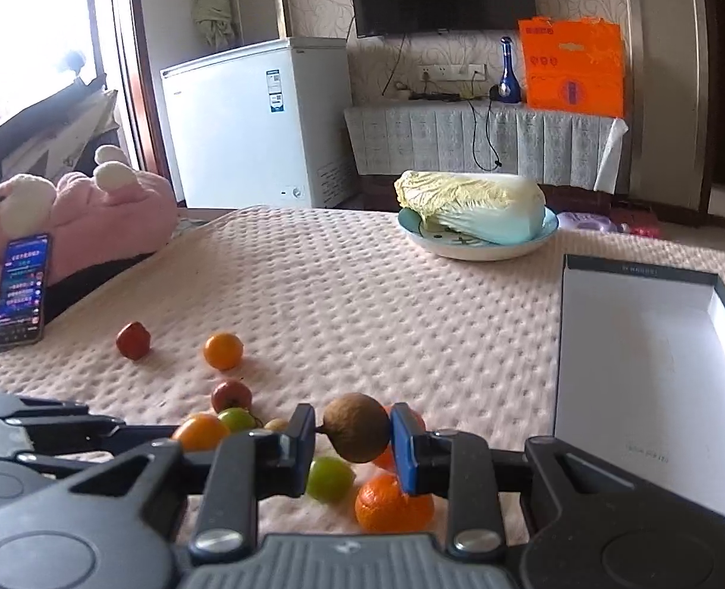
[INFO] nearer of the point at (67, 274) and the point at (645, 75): the point at (67, 274)
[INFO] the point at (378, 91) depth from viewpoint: 7.2 feet
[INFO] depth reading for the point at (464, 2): 5.6 feet
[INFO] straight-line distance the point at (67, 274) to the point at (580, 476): 2.0 feet
